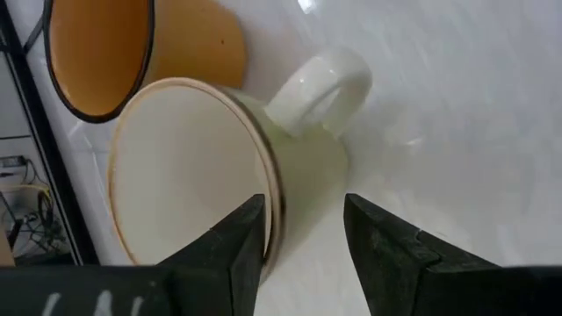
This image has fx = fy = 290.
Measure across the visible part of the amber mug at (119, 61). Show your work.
Real size ≈ 13.6 cm
Opposite edges: (47, 61), (245, 61)
Size in pixels = 245 - 47 = 198 px
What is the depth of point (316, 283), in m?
0.22
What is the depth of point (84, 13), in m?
0.20
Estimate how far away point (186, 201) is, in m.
0.13
